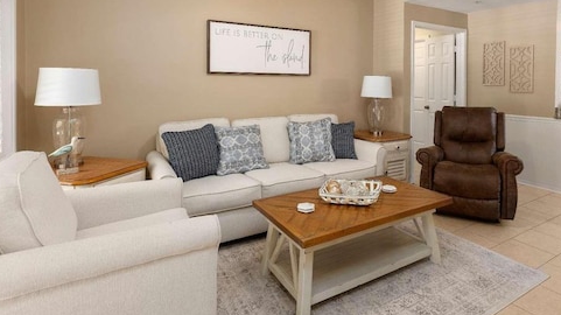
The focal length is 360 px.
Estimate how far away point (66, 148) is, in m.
2.336
